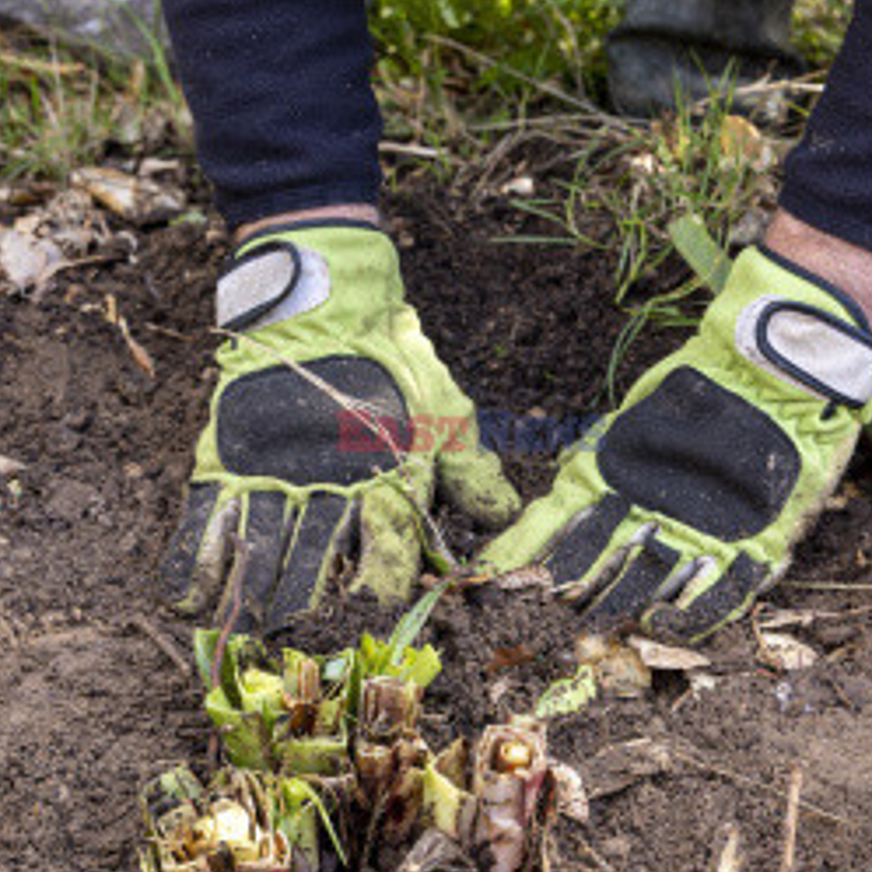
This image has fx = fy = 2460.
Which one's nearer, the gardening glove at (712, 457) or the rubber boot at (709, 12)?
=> the gardening glove
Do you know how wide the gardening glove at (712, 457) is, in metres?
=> 0.111 m
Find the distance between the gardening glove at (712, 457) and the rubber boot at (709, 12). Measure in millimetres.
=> 411 mm
